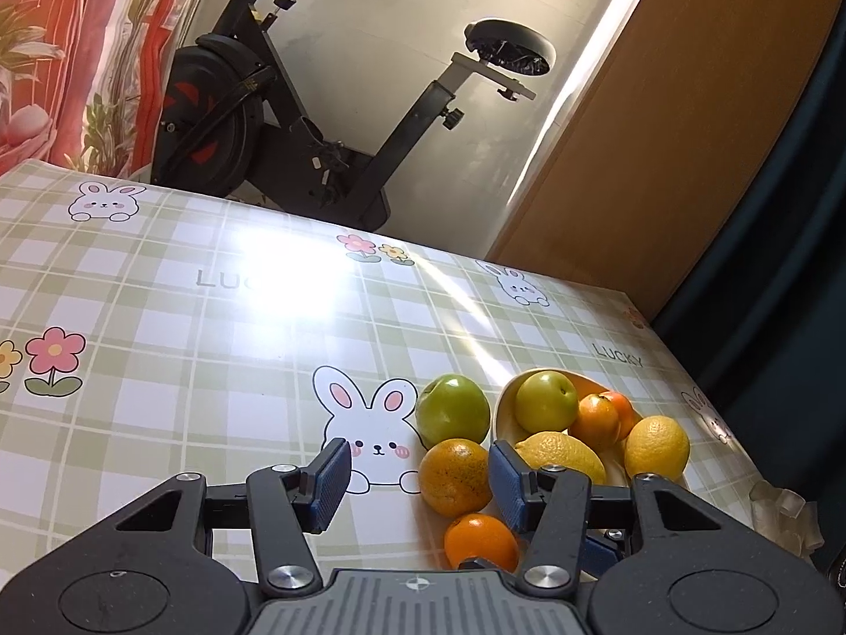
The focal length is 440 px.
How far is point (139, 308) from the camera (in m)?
0.24
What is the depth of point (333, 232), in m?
0.42
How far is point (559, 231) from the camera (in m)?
0.65
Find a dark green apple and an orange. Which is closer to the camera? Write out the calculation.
Dark green apple: at (451, 408), depth ~ 24.5 cm
Orange: at (474, 534), depth ~ 19.0 cm
Comparison: 19.0 < 24.5
Answer: orange
